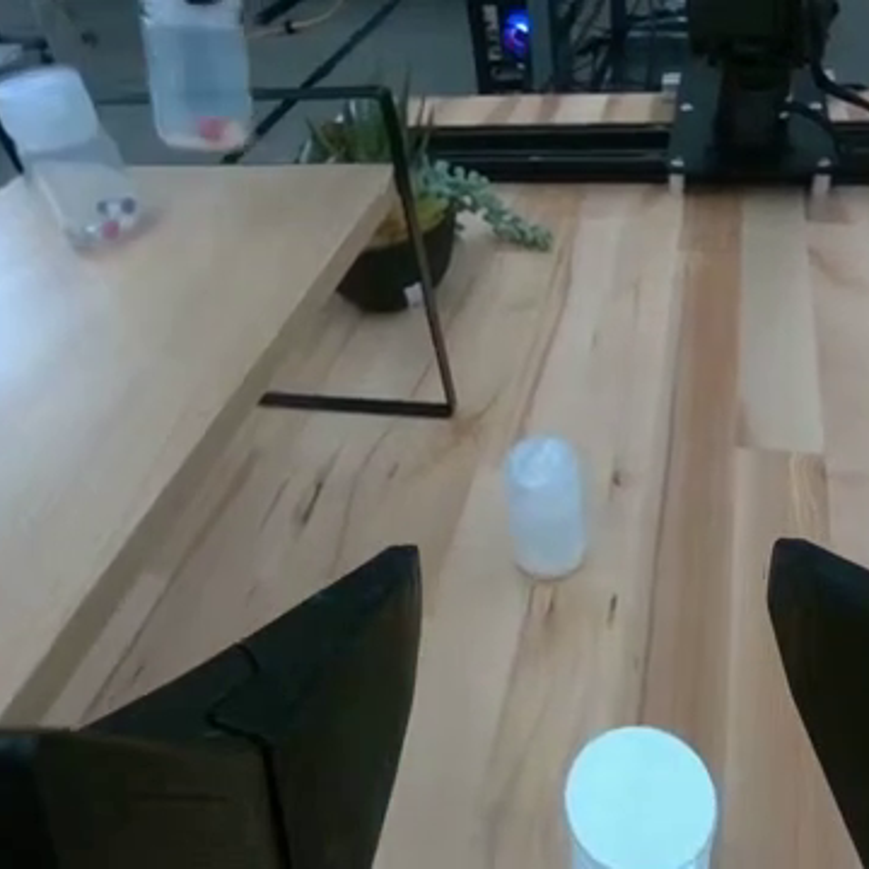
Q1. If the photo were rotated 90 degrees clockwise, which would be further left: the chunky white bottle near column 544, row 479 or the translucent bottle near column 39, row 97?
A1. The chunky white bottle

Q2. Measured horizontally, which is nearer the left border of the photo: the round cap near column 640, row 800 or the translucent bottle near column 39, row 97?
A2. The translucent bottle

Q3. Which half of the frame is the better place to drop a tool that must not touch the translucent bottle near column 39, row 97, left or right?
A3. Right

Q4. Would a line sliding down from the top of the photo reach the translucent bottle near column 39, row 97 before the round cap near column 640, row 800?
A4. Yes

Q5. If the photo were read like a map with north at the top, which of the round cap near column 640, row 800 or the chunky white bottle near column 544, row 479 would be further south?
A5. The round cap

